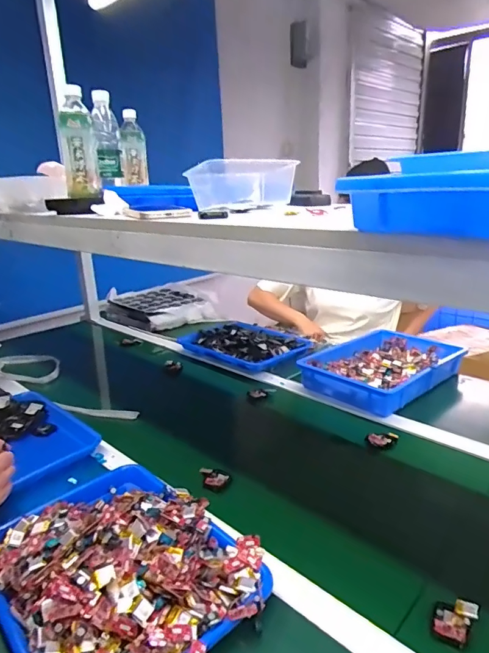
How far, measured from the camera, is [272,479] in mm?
1049

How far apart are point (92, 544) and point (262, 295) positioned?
1.073 metres

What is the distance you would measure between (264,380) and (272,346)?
134 millimetres

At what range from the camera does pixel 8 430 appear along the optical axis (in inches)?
34.45

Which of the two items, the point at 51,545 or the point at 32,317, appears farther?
the point at 32,317

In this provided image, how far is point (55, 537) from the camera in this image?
56.3 centimetres

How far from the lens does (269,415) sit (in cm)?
102.0

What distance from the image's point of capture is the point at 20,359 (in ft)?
3.944

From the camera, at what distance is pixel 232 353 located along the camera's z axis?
3.849ft

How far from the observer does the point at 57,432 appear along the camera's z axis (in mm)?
883

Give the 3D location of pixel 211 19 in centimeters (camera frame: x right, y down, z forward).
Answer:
(-15.5, -142.9, 210.8)

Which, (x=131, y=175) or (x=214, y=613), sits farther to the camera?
(x=131, y=175)

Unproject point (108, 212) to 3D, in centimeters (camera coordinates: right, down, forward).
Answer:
(-21.4, -17.8, 70.8)

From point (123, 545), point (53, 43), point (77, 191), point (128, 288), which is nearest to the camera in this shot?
point (123, 545)

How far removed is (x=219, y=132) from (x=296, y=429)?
1729 mm

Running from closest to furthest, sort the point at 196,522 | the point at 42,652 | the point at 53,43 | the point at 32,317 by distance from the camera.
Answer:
the point at 42,652 < the point at 196,522 < the point at 53,43 < the point at 32,317

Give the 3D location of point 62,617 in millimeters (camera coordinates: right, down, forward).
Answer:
(-182, 292, 453)

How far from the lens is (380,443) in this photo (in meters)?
0.793

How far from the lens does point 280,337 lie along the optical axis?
123.5cm

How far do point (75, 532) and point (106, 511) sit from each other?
0.210 ft

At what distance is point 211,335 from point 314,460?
0.428m

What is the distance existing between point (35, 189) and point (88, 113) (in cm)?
17.9
